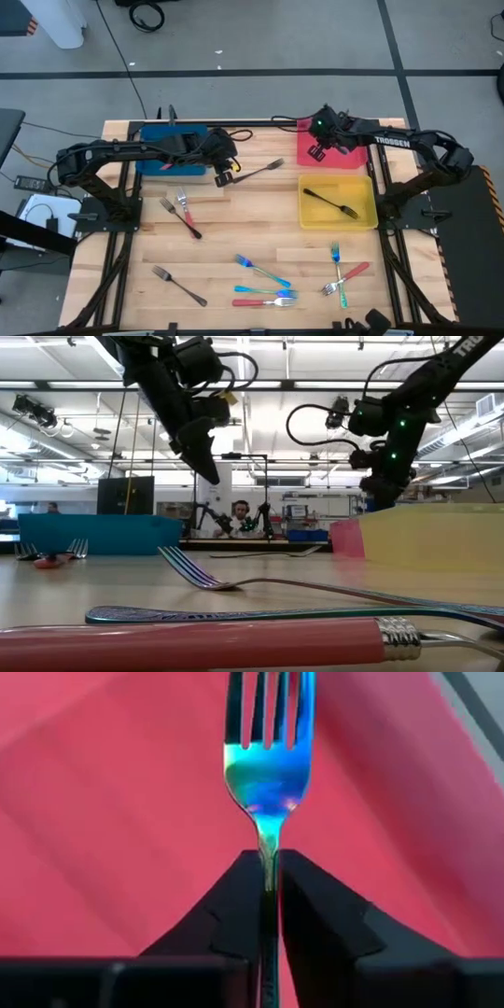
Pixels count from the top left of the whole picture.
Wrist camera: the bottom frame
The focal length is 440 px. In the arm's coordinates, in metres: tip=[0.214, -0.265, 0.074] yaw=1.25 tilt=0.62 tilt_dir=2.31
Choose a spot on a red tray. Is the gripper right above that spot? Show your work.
Red tray: at (74, 815)
Going straight down, the gripper lands at: (195, 866)
Offset right in the picture ≈ -0.049 m
Offset up in the picture ≈ 0.020 m
Picture right, in the arm's axes = (cos(yaw), sin(yaw)) = (cos(1.25), sin(1.25)) = (0.315, 0.949)
Picture up, in the arm's axes = (-sin(yaw), cos(yaw)) = (-0.949, 0.315)
Move = offset right × picture right + offset up × picture up = -0.049 × (0.315, 0.949) + 0.020 × (-0.949, 0.315) = (-0.034, -0.040) m
Goal = tip + move = (0.214, -0.265) + (-0.034, -0.040) = (0.180, -0.305) m
Distance to move = √((-0.034)² + (-0.040)²) = 0.052 m
Lined up (within 0.02 m)? 0.052 ≥ 0.02, so no
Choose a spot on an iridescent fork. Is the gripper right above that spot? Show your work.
Iridescent fork: at (272, 750)
Going straight down, the gripper lands at: (195, 866)
Offset right in the picture ≈ -0.005 m (measured in the arm's xy plane; from this camera angle, the point appears right of the landing spot)
Offset up in the picture ≈ 0.027 m
Picture right, in the arm's axes = (cos(yaw), sin(yaw)) = (cos(1.25), sin(1.25)) = (0.315, 0.949)
Picture up, in the arm's axes = (-sin(yaw), cos(yaw)) = (-0.949, 0.315)
Move = offset right × picture right + offset up × picture up = -0.005 × (0.315, 0.949) + 0.027 × (-0.949, 0.315) = (-0.027, 0.004) m
Goal = tip + move = (0.214, -0.265) + (-0.027, 0.004) = (0.187, -0.261) m
Distance to move = √((-0.027)² + 0.004²) = 0.027 m
Lined up (within 0.02 m)? 0.027 ≥ 0.02, so no
